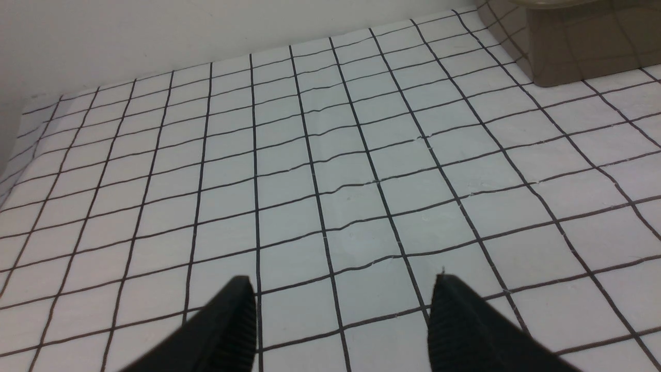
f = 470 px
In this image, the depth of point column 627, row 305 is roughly 24.5 cm.
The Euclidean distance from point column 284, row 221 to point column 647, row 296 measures 22.3 cm.
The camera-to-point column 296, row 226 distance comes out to 33.2 cm.
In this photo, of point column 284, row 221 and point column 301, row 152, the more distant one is point column 301, row 152.
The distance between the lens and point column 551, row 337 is 24.0 cm.
